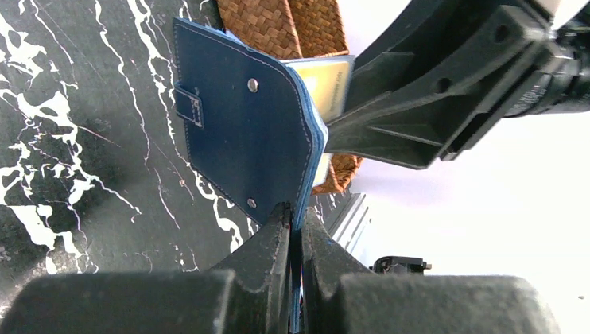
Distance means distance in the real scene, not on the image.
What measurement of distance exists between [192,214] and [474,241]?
58.5 cm

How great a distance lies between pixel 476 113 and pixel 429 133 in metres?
0.028

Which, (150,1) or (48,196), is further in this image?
(150,1)

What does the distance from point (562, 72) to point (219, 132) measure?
0.200 metres

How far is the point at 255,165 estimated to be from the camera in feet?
0.513

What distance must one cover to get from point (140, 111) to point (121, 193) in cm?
6.6

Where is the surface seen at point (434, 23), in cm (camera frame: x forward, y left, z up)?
(18.8, -7.7, 7.9)

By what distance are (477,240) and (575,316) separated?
0.334 m

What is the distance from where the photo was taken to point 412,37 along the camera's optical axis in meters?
0.192

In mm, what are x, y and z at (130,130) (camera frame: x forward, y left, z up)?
(257, 122, 27)

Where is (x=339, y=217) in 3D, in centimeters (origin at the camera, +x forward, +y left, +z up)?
(61.1, -8.0, -9.0)

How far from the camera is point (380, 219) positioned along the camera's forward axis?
0.729 metres

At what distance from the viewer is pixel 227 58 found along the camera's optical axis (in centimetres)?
16.5

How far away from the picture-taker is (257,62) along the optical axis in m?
0.149

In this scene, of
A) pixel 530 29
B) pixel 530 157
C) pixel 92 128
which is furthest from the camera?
pixel 530 157

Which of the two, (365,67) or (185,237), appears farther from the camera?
(185,237)

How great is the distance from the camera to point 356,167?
45.9 centimetres

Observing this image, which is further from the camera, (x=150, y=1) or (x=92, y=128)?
(x=150, y=1)

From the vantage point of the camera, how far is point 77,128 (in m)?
0.222

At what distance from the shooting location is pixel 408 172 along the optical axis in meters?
0.671

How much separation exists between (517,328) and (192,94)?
18.4 cm

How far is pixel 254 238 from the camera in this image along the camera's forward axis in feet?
0.338

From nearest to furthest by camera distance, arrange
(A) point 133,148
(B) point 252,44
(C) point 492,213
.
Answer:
(A) point 133,148
(B) point 252,44
(C) point 492,213
